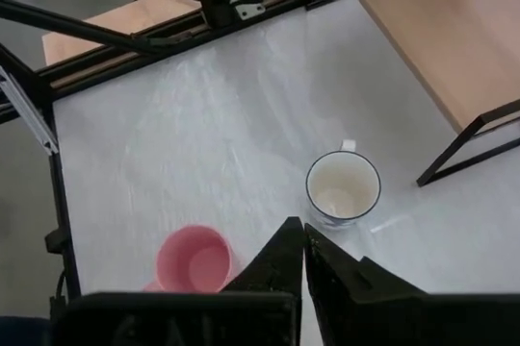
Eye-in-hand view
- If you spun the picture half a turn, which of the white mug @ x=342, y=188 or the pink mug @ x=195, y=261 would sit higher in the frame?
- The pink mug.
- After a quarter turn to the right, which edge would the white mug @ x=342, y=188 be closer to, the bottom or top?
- Bottom.
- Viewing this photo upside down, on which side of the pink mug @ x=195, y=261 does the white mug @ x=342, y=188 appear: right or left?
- Left.
